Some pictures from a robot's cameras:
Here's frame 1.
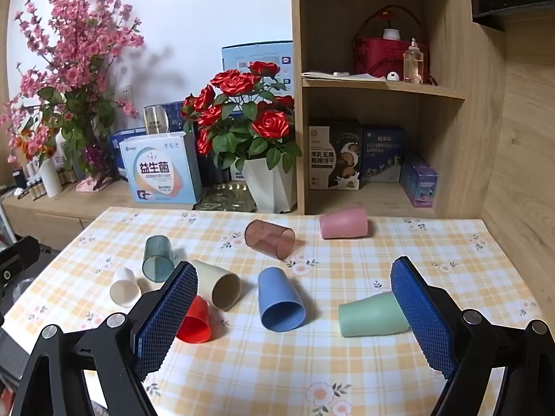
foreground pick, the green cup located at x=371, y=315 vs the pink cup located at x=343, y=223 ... the green cup
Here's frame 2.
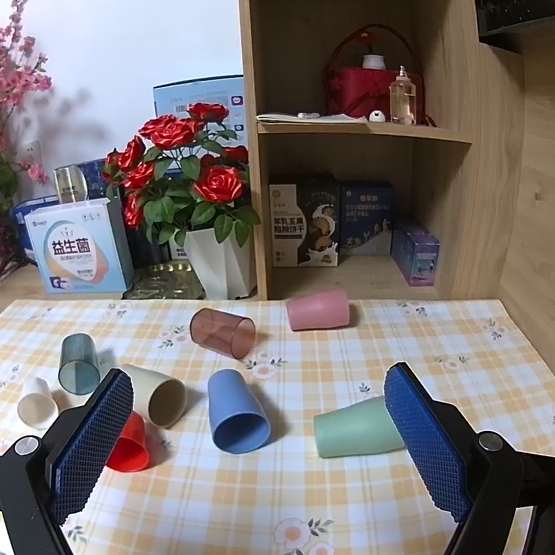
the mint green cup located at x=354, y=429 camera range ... 35.6 centimeters
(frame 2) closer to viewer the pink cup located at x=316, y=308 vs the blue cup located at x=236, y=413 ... the blue cup
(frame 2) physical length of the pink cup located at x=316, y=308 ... 11.1 centimeters
